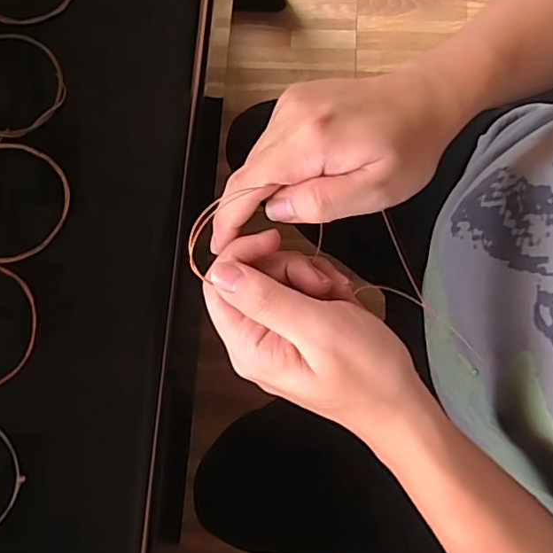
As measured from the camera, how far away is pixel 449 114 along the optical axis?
0.271 metres

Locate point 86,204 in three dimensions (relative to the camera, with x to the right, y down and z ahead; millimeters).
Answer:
(-214, -83, 588)

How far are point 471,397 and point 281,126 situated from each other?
0.246 metres

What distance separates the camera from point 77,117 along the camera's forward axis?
542mm

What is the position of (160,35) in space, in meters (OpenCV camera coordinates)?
(-0.117, -0.245, 0.514)

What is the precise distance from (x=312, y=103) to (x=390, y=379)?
0.433 feet

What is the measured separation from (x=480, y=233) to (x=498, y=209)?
0.021 metres

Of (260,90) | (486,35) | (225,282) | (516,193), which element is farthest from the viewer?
(260,90)

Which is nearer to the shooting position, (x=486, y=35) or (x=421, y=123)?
(x=421, y=123)

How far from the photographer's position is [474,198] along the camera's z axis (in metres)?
0.407

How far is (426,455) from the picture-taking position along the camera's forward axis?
10.02 inches

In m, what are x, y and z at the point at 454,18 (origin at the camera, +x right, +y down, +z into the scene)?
(0.386, -0.567, 1.130)

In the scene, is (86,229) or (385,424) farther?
(86,229)

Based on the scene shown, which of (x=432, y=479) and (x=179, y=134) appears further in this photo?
(x=179, y=134)

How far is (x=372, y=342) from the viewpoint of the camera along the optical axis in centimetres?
24.4

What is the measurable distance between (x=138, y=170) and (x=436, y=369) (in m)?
0.381

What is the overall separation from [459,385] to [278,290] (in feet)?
0.712

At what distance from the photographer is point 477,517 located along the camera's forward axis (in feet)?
0.865

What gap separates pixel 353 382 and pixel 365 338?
0.020m

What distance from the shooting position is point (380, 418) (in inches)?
9.83

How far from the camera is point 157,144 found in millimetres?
597

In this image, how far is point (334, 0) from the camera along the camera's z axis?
114.7cm

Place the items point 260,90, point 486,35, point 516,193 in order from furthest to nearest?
1. point 260,90
2. point 516,193
3. point 486,35
